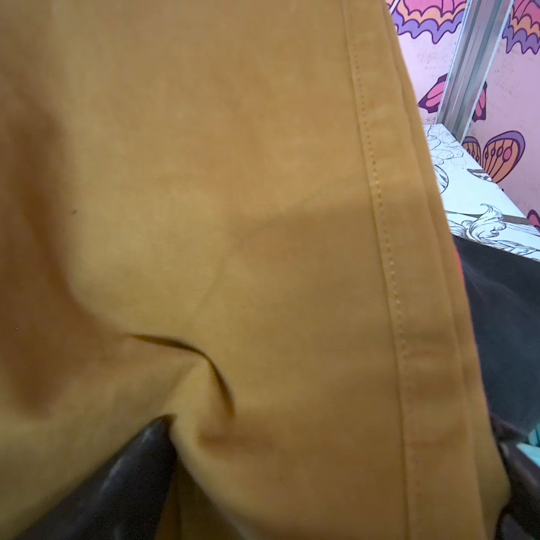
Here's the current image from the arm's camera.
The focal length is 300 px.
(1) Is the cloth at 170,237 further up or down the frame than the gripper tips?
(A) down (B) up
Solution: B
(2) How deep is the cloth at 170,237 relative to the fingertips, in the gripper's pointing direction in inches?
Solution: 0.7 in
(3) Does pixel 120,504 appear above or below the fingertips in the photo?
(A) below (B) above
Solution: A
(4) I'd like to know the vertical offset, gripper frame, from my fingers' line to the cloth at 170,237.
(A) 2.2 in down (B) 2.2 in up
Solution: B
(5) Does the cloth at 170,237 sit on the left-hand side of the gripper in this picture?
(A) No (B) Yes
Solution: B
